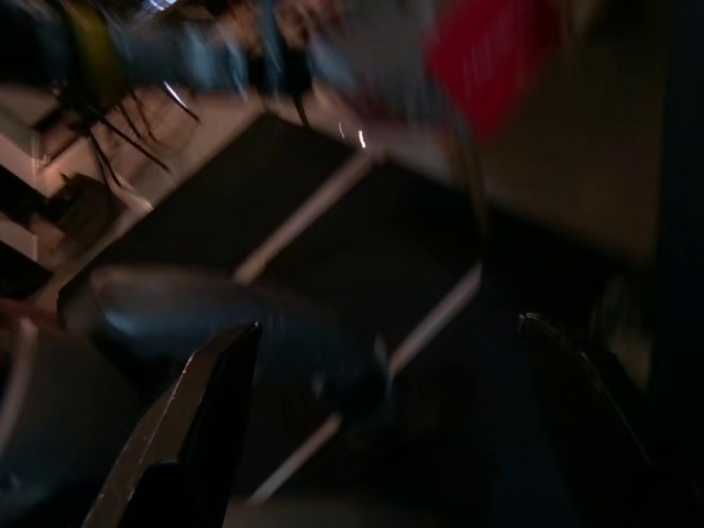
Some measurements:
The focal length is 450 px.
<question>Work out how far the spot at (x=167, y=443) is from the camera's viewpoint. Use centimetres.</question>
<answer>6.7 cm or so.</answer>
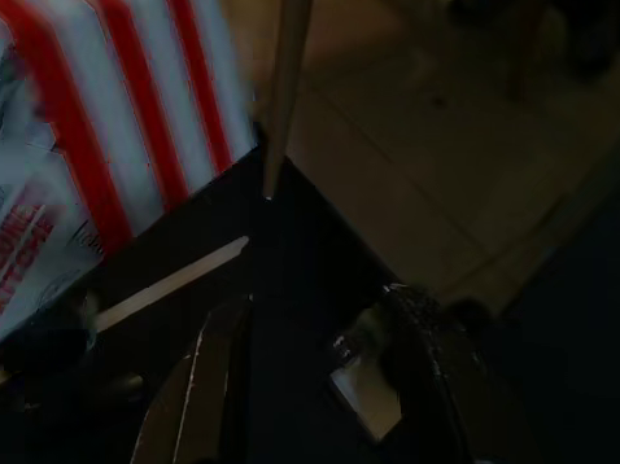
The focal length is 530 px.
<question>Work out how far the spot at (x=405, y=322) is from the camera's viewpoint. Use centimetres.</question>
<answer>9.4 cm or so.</answer>
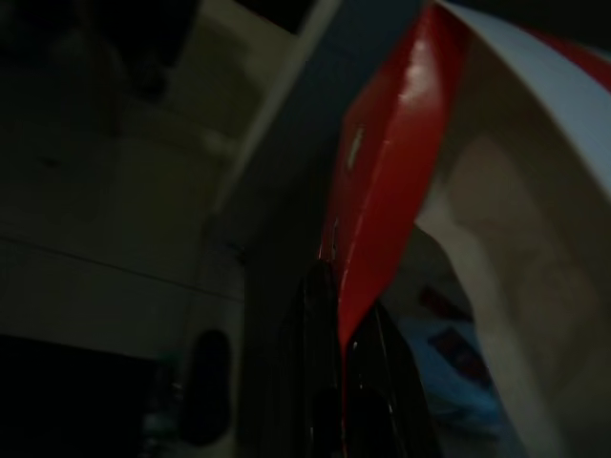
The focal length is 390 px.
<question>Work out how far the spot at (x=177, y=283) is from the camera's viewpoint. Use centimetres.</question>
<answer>82.7 cm or so.</answer>
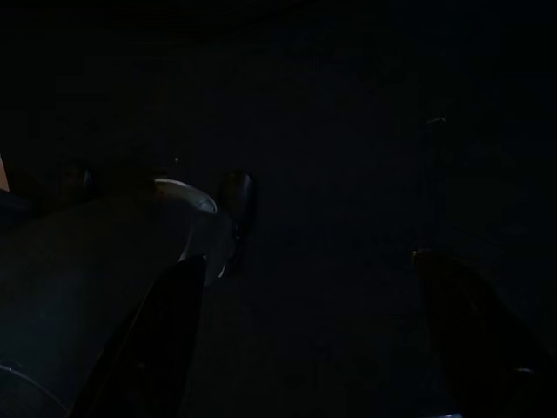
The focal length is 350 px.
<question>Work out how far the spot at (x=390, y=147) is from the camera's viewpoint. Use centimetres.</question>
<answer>57.7 cm or so.</answer>
